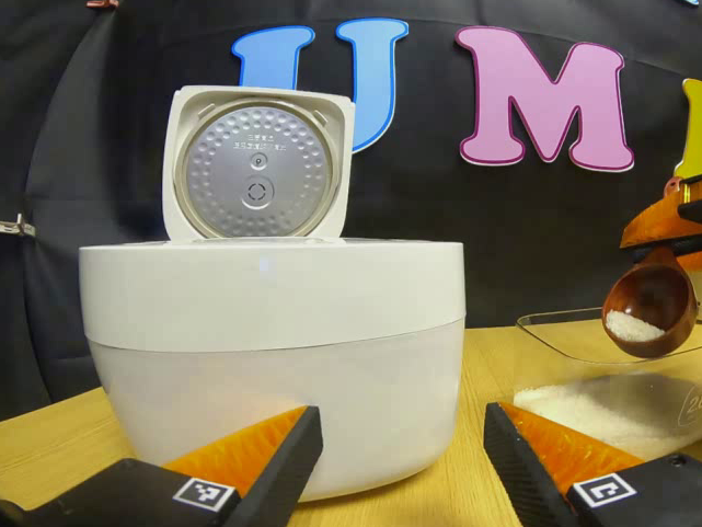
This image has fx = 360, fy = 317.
Between the spot at [441, 133] and the spot at [272, 437], the object deeper in the scene is the spot at [441, 133].
Along the camera's viewing axis, the spot at [228, 21] is 0.52 m out.
The camera sees the spot at [534, 104] at a depth of 0.50 m.
The 3D distance between the spot at [125, 276] and the spot at [534, 104] comes to 0.64 m.
